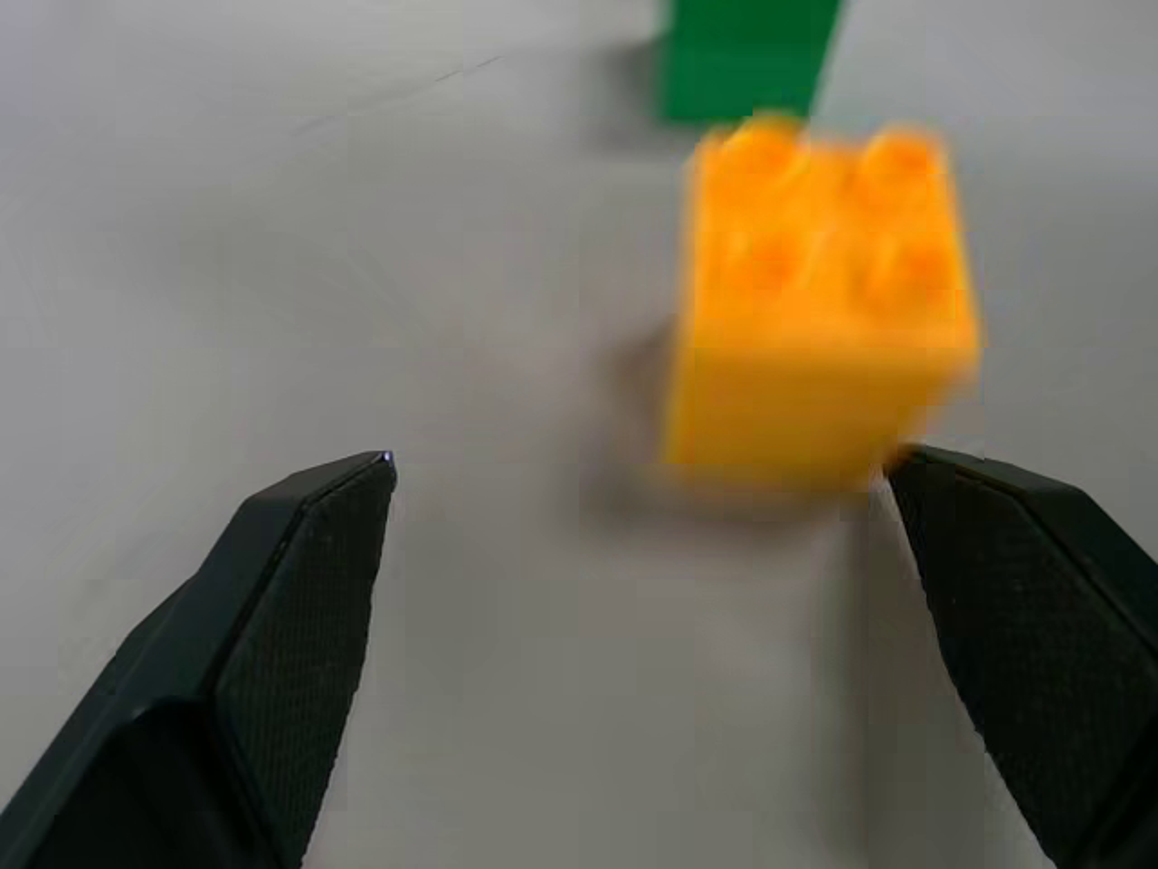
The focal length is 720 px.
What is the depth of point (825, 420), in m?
0.092
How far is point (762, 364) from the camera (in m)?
0.083
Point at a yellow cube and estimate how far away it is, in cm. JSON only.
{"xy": [825, 326], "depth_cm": 8.1}
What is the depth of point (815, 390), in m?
0.086
